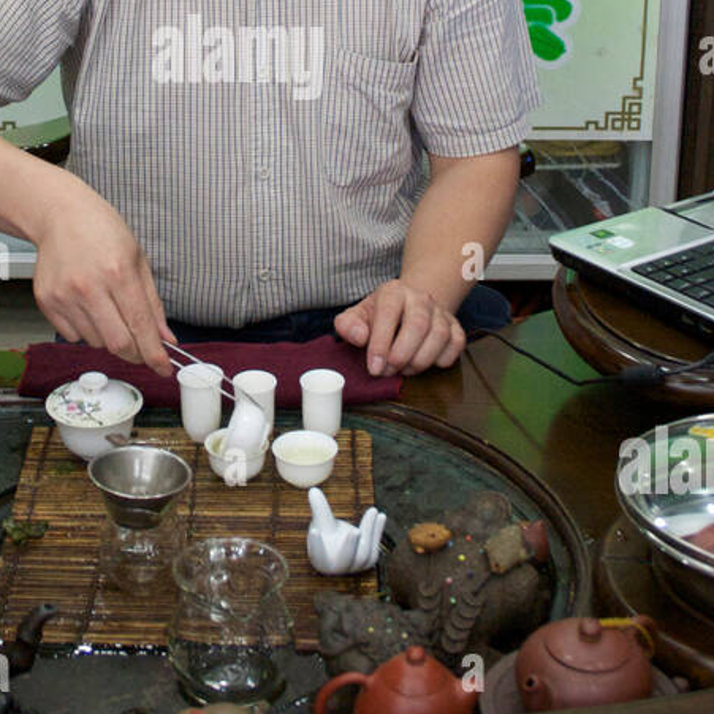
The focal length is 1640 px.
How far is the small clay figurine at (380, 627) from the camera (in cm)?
121.3
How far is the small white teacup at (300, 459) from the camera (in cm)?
146.4
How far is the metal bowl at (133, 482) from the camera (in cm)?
140.9
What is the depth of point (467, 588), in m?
1.249
